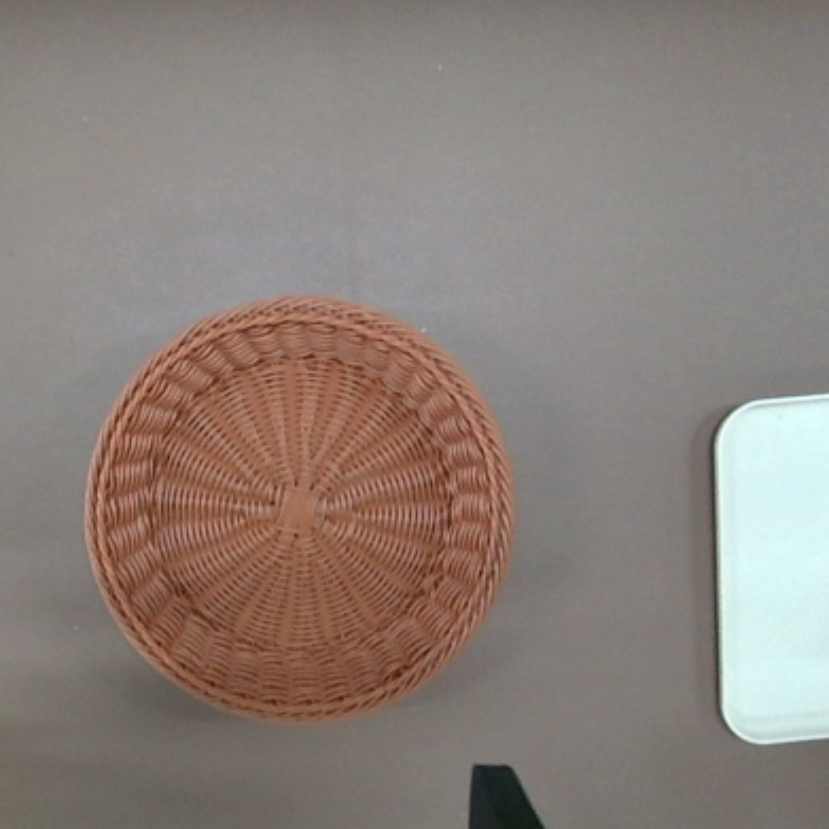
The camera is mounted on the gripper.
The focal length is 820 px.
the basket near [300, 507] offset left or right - right: 1.7 cm
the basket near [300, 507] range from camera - 60.2 cm
